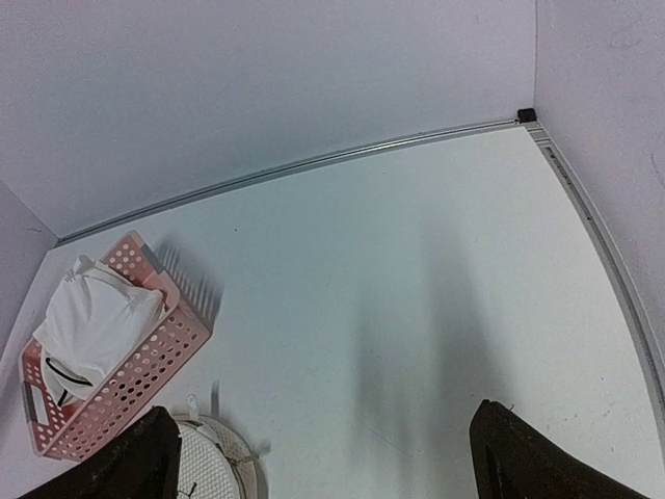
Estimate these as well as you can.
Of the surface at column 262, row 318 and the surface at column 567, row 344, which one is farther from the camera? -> The surface at column 262, row 318.
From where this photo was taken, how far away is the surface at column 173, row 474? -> Around 8.8cm.
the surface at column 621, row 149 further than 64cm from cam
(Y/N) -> N.
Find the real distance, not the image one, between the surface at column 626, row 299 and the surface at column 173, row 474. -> Around 40.3cm.
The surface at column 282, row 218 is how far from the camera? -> Around 50.8cm.
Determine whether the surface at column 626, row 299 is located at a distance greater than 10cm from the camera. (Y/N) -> Y.
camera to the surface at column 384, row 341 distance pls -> Around 34.7cm.
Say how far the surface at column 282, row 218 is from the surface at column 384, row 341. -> Around 24.4cm.
